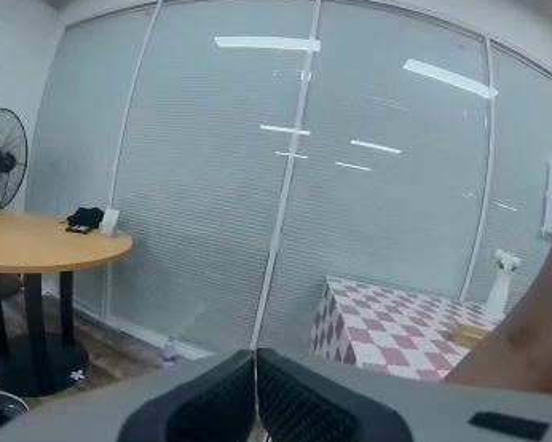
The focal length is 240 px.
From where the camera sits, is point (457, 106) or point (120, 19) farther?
point (120, 19)

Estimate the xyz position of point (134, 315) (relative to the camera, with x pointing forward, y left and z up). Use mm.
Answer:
(1354, 919, -624)

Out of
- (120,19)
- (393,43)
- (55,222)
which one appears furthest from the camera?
(120,19)

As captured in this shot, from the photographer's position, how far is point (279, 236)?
1234mm

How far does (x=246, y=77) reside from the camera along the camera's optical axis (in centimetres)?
120.7

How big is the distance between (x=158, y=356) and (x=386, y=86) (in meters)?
2.016

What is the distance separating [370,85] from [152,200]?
1.370 metres

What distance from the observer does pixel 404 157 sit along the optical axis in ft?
3.782

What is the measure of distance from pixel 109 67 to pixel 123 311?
172.3cm

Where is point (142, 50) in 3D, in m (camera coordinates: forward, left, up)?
(1.259, 0.852, 1.150)

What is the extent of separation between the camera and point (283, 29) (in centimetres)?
117.2

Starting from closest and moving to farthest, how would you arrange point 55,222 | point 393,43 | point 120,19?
point 55,222 < point 393,43 < point 120,19

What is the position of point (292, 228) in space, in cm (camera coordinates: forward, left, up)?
(122.8, -8.6, -4.1)

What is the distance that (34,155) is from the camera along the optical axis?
140.4 centimetres

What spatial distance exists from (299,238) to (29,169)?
2.261 metres

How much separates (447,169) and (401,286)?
0.653 m

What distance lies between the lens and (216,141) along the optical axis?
4.074 ft

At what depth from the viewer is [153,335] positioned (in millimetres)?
1340

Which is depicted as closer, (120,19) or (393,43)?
(393,43)

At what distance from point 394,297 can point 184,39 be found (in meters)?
1.860

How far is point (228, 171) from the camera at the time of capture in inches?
48.93

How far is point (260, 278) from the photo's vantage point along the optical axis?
1.251 m

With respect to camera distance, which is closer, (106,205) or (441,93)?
(441,93)
